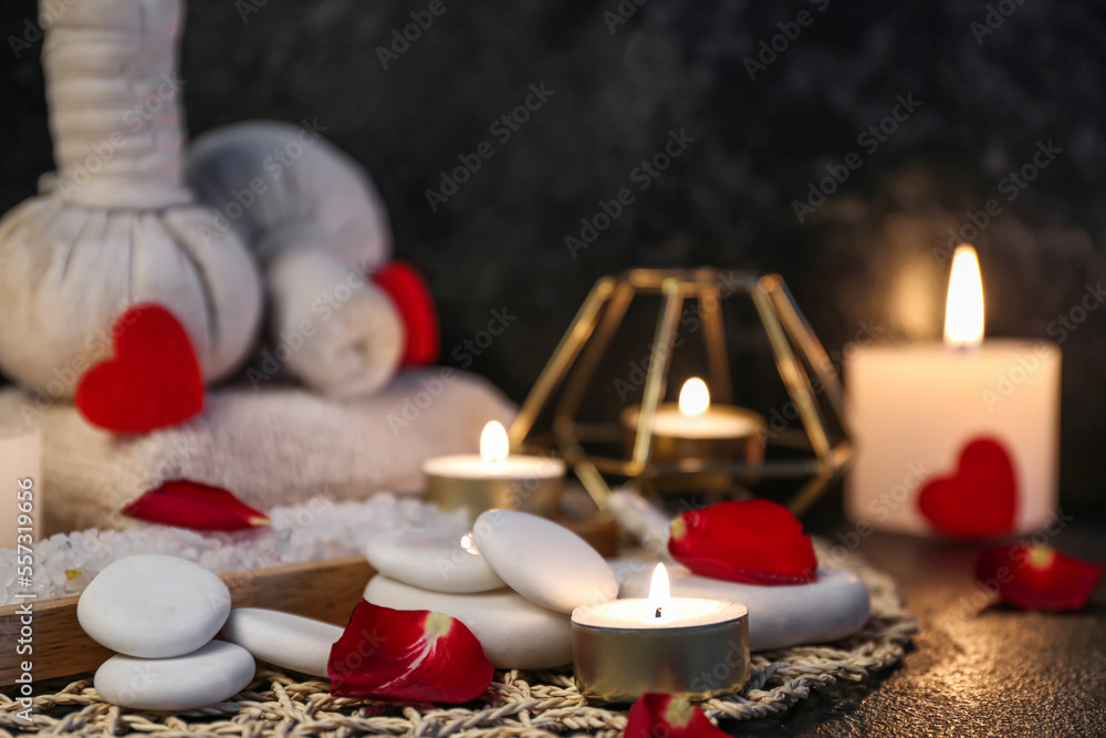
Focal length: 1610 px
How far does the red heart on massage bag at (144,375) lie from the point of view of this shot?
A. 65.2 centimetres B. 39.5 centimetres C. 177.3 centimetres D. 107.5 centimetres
B.

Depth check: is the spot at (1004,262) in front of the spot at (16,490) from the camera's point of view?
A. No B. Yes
A.

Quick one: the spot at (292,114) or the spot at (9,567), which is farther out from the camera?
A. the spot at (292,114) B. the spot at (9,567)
A.

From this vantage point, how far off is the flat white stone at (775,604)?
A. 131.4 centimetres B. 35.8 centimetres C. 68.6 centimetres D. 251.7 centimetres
B.

